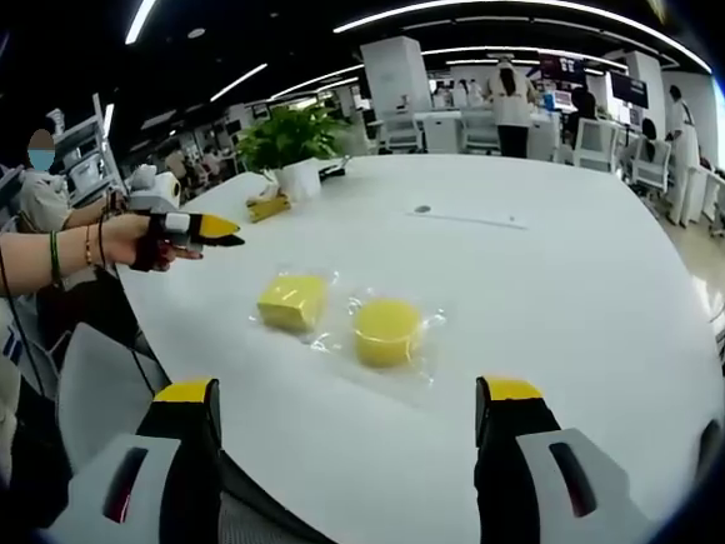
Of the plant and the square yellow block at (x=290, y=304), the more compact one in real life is the square yellow block.
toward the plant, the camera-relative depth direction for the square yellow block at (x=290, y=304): farther
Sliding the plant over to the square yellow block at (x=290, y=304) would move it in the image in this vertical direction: down.
